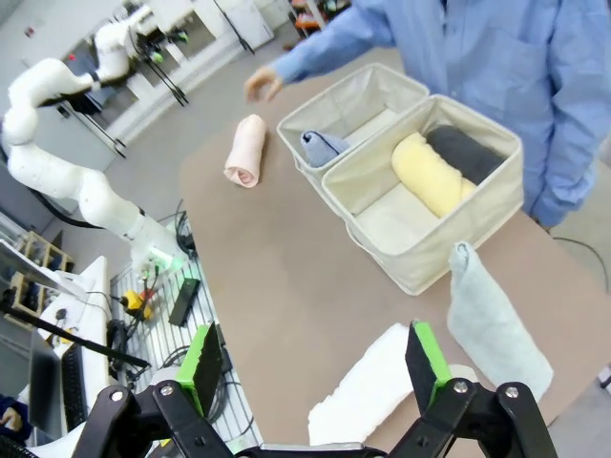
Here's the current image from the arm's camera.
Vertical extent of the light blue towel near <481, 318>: 7.9 inches
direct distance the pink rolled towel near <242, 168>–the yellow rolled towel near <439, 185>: 19.3 inches
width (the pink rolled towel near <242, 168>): 3.0 inches
